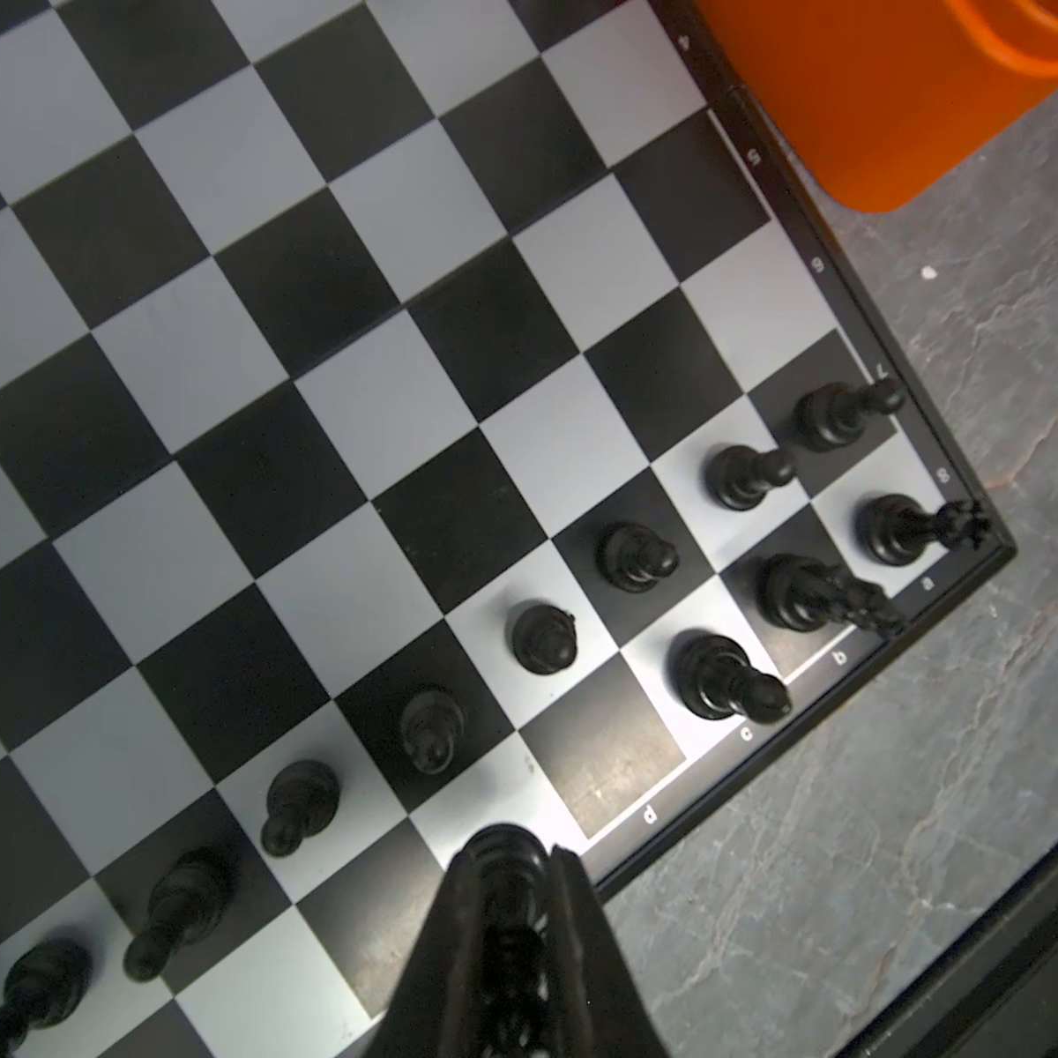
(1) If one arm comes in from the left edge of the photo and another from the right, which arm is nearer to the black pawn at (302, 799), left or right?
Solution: Left.
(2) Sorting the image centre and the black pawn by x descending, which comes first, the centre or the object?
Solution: The centre.
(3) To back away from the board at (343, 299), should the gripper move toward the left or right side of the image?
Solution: Right.
